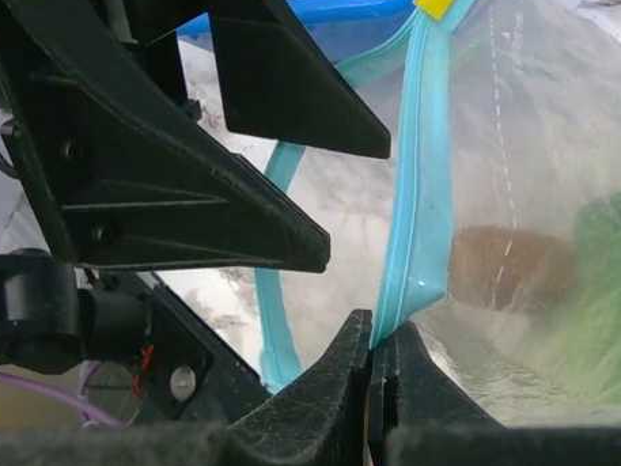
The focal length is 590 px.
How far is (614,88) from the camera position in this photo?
0.569ft

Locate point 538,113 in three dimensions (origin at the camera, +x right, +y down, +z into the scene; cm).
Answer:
(6.6, -3.5, 16.4)

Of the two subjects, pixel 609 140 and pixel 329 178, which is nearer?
pixel 609 140

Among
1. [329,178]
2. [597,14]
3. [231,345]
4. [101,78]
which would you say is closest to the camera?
[101,78]

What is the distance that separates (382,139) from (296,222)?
7.3 centimetres

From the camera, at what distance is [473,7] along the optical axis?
164 millimetres

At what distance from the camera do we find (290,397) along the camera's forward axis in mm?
90

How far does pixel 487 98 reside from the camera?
0.159 metres

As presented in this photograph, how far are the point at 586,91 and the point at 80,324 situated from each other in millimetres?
443

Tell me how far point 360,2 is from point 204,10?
11.5cm

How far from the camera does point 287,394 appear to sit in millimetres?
92

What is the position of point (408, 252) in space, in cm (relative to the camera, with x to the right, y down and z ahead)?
(2.0, 0.4, 11.6)

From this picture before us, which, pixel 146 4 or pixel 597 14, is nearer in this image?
pixel 146 4

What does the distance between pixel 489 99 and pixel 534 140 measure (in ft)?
0.058

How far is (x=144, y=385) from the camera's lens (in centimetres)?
56.3

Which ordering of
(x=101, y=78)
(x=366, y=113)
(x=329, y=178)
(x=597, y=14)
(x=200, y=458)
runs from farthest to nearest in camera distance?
1. (x=329, y=178)
2. (x=597, y=14)
3. (x=366, y=113)
4. (x=101, y=78)
5. (x=200, y=458)

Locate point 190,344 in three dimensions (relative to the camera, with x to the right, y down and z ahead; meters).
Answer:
(-0.102, 0.098, 0.535)

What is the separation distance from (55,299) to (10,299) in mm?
29

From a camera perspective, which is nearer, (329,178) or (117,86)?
(117,86)

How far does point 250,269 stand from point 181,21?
0.306 metres

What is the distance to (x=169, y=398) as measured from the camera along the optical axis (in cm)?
54.0

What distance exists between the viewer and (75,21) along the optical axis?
162 millimetres

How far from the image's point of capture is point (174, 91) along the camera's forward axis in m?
0.259
